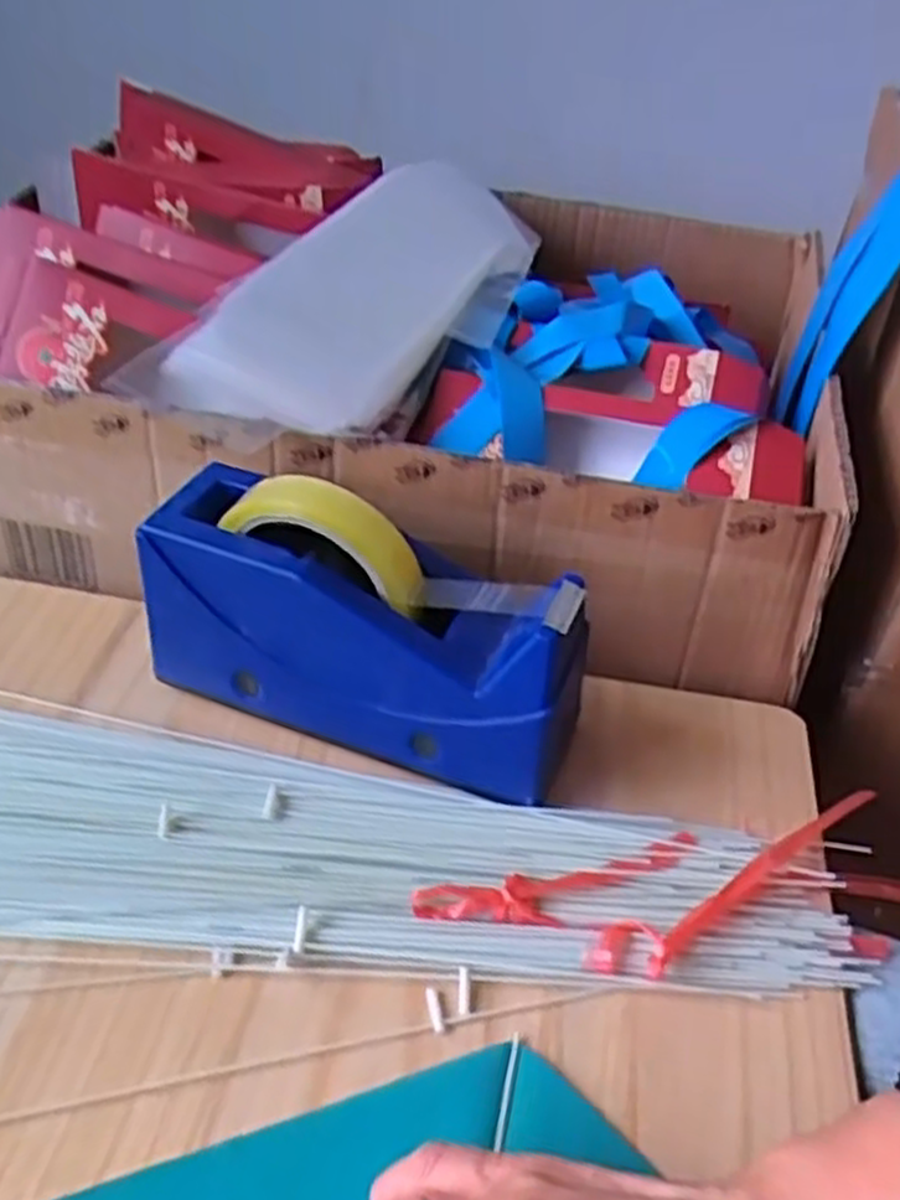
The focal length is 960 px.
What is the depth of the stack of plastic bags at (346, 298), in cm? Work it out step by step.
Edge pixels: (155, 406), (466, 176)
Actual span: about 23.8 cm
Span in the image = sqrt((466 - 155)^2 + (406 - 176)^2) = 387 px
Distance = focal length * actual span / span in the image = 960 * 23.8 / 387 = 59.0 cm
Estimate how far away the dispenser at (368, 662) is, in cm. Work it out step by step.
Edge pixels: (140, 562), (580, 702)
Actual span: about 21.1 cm
Span in the image = sqrt((580 - 140)^2 + (702 - 562)^2) = 462 px
Distance = focal length * actual span / span in the image = 960 * 21.1 / 462 = 43.8 cm
